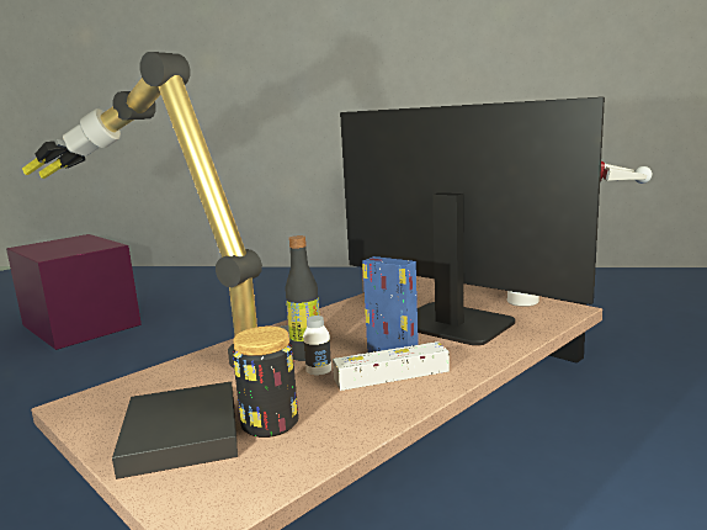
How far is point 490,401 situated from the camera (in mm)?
2174

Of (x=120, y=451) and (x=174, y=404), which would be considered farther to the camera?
(x=174, y=404)

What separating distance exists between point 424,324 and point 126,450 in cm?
63.8

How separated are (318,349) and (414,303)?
7.53 inches

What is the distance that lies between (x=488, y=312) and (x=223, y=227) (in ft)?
1.960

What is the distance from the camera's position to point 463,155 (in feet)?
3.640

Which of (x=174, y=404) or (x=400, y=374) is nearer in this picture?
(x=174, y=404)

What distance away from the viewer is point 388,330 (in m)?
1.052

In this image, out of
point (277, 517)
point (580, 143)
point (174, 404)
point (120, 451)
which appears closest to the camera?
point (277, 517)

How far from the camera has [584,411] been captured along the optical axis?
2062 mm

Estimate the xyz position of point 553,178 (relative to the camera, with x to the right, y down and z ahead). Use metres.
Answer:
(0.353, -0.153, 1.004)

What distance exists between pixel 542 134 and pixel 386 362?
0.481m

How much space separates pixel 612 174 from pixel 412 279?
60.2cm

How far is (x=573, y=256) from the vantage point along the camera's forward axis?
101.3cm

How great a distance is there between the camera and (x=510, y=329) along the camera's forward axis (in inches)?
46.03

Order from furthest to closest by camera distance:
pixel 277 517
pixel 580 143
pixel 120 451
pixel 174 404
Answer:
pixel 580 143 > pixel 174 404 > pixel 120 451 > pixel 277 517

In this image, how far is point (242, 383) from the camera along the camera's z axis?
0.809 m

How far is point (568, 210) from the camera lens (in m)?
0.999

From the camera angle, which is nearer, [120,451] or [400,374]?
[120,451]

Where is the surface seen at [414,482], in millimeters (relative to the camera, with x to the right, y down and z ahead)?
(184, 656, 1724)

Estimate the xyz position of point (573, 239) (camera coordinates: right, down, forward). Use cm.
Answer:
(38.8, -4.4, 100.6)

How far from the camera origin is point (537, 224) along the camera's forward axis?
1043 millimetres

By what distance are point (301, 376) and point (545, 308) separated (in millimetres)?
593
